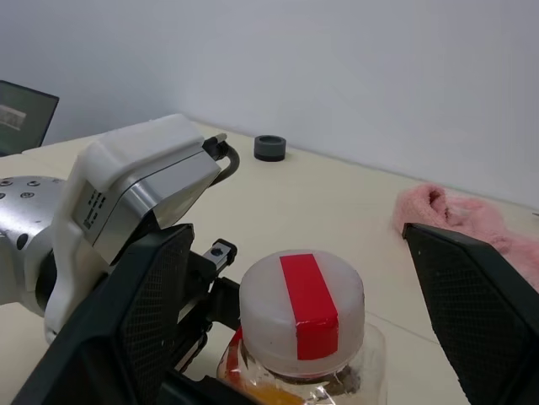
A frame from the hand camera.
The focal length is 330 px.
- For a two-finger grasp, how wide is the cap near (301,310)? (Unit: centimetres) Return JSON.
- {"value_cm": 3.7}
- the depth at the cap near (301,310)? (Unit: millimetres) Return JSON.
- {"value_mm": 94}
